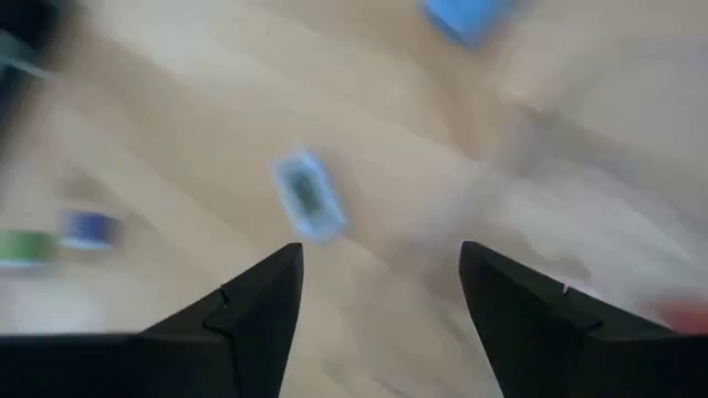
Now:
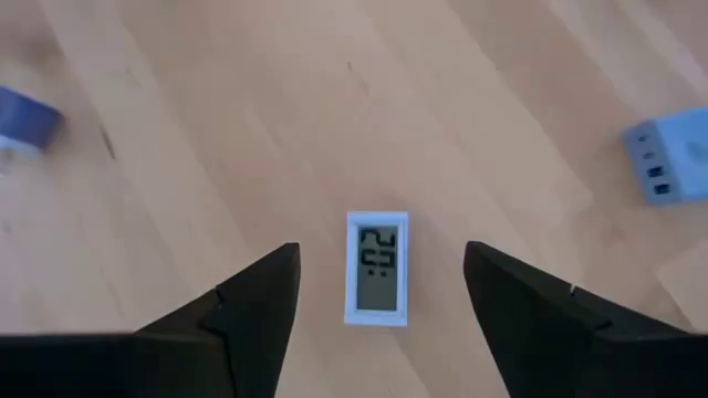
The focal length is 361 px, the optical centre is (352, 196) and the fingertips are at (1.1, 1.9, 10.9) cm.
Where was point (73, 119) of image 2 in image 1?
[125, 221]
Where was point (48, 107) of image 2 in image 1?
[105, 217]
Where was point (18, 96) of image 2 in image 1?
[83, 216]
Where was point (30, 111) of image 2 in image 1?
[95, 222]
